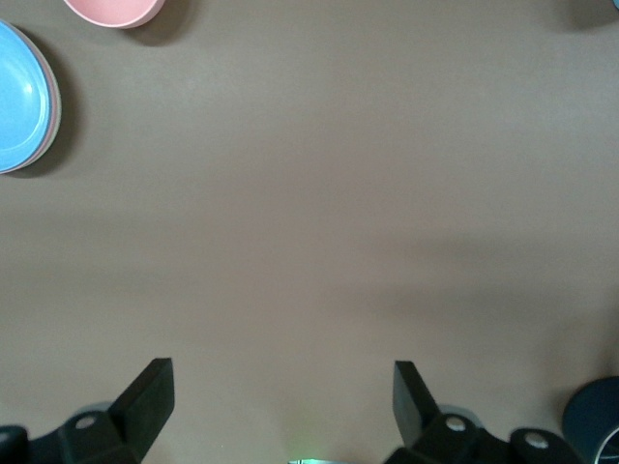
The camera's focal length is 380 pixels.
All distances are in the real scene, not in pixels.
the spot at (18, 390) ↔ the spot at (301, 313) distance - 50.1 cm.
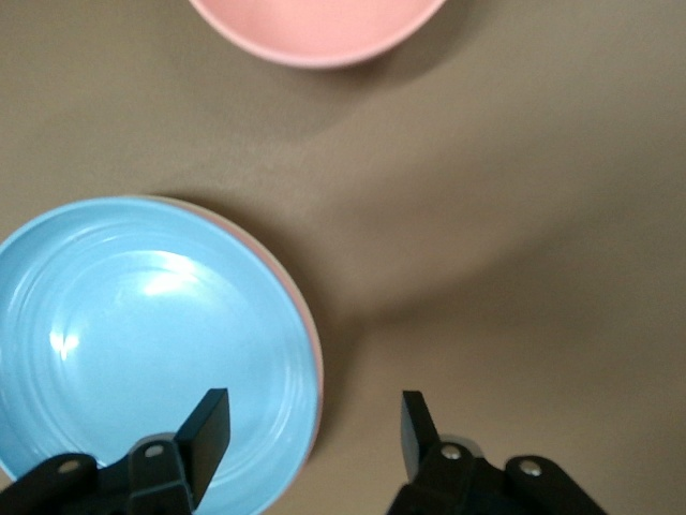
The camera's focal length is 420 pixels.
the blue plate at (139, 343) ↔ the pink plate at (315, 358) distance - 11.5 cm.
